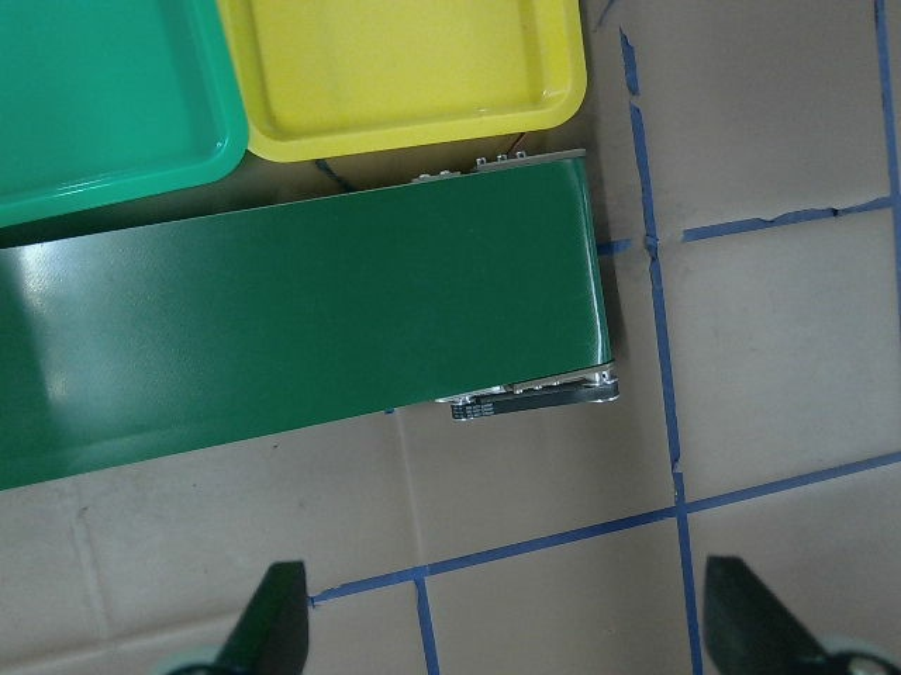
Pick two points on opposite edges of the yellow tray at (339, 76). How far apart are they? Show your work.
Real size ≈ 25.1 cm
Edges: (240, 80), (584, 80)
Size in pixels = 584 - 240 = 344 px
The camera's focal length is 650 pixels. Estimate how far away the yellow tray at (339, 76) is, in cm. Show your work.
Depth = focal length * real size / size in pixels = 650 * 25.1 / 344 = 47.4 cm
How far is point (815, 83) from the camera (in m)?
0.558
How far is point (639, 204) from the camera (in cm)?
54.1
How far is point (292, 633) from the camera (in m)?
0.132
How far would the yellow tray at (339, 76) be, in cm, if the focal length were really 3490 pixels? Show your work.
Depth = focal length * real size / size in pixels = 3490 * 25.1 / 344 = 254.6 cm
